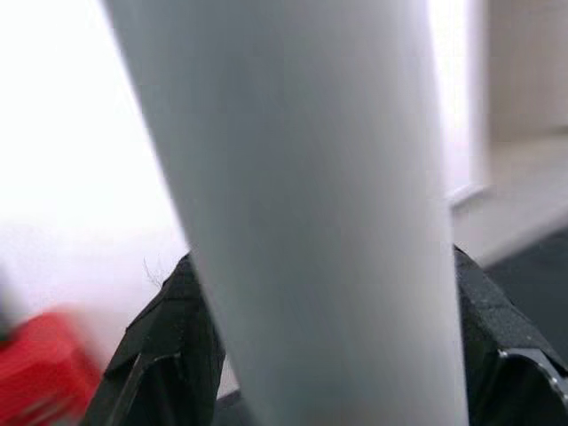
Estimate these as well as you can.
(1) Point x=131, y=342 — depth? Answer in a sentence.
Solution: The camera is 6.4 cm from point x=131, y=342.
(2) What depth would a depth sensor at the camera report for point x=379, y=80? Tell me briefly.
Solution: Estimated at 4.4 cm.
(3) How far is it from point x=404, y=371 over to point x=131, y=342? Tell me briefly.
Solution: Just about 4.7 cm.
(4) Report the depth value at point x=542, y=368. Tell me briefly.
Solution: Roughly 5.8 cm.
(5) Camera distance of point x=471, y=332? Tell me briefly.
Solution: Roughly 6.4 cm from the viewpoint.
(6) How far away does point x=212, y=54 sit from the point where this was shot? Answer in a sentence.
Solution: I'd say 4.1 cm.
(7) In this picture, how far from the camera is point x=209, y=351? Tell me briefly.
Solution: 7.3 cm or so.
